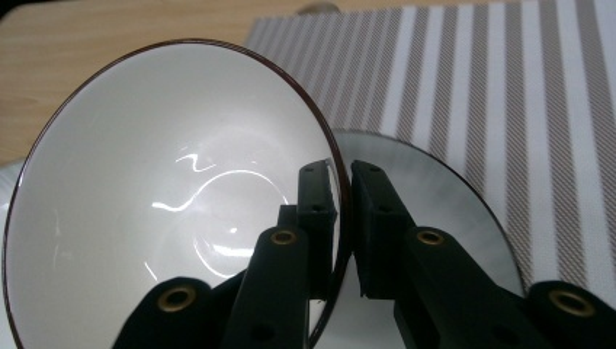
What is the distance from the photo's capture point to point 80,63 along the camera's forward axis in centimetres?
38.3

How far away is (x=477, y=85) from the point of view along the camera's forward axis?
222 millimetres

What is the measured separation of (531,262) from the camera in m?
0.163

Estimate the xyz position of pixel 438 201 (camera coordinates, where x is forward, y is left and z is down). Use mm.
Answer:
(173, -71, 15)

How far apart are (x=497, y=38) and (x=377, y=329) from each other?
225 mm

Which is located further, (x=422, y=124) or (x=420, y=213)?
(x=422, y=124)

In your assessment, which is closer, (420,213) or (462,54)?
(420,213)

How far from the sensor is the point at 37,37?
450 millimetres

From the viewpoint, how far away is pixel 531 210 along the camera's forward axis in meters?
0.175

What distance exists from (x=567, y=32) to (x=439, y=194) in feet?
0.547

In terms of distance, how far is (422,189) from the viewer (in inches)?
6.97

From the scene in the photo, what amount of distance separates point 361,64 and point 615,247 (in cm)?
19.7

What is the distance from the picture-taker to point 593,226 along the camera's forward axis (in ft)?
0.537

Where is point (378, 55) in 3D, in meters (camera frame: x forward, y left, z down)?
(0.260, -0.059, -0.097)

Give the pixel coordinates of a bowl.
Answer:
[166, 197]

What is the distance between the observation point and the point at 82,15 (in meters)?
0.447

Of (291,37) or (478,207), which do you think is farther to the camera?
(291,37)

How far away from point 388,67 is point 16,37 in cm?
55.3
